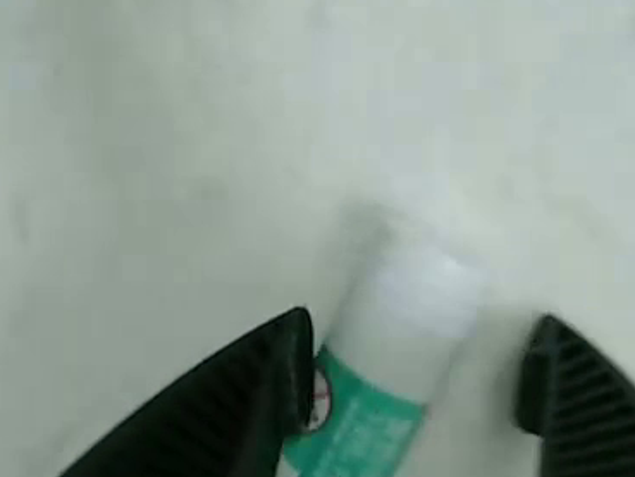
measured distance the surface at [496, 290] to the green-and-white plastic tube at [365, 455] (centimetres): 3.8
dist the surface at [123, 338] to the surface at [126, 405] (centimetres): 1.4
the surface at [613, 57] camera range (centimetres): 13.4
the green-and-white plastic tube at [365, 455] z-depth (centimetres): 13.2
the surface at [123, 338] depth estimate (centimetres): 16.9
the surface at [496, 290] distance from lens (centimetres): 14.1
